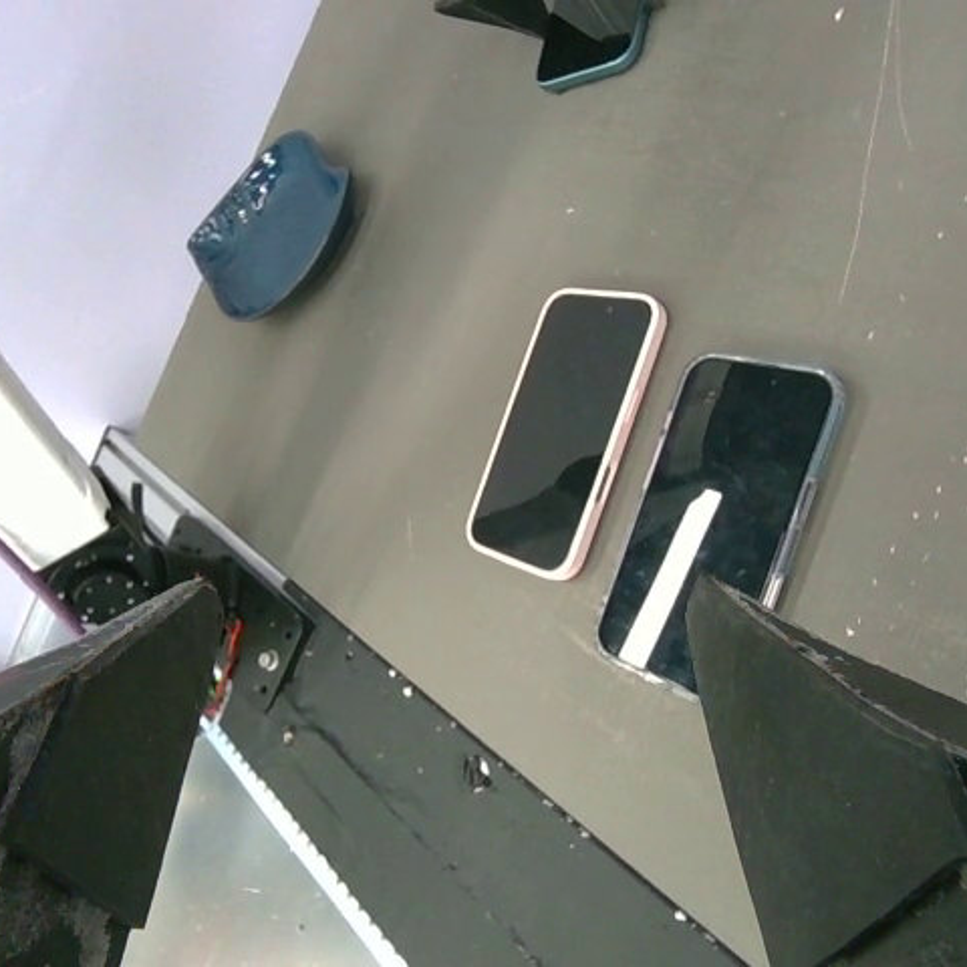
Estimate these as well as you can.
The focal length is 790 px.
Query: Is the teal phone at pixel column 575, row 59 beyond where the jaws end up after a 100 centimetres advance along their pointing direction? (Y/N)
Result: N
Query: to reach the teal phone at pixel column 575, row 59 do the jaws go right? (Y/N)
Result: Y
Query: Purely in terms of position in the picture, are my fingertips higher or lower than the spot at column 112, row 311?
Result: lower
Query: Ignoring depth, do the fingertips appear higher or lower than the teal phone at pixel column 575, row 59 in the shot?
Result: lower
